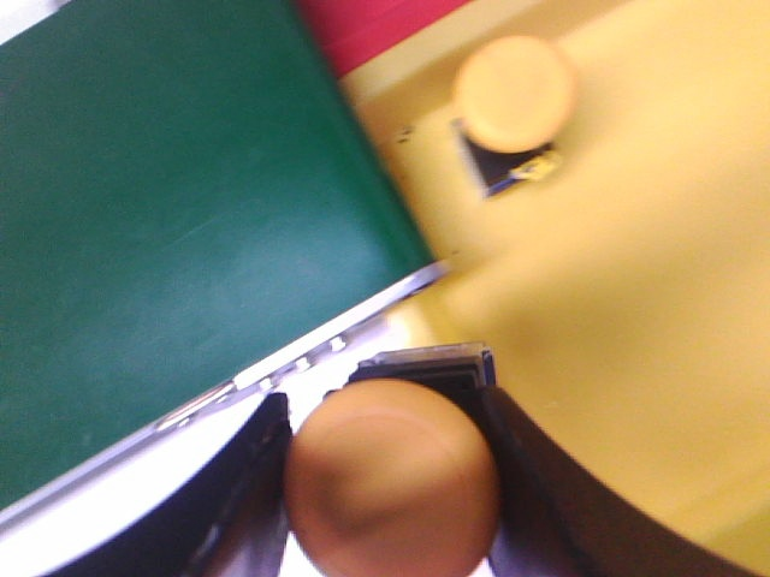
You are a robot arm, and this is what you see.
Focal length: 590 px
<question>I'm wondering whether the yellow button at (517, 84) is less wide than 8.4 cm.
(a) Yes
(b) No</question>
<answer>(a)</answer>
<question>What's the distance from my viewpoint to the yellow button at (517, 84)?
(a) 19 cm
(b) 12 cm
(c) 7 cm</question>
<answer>(a)</answer>
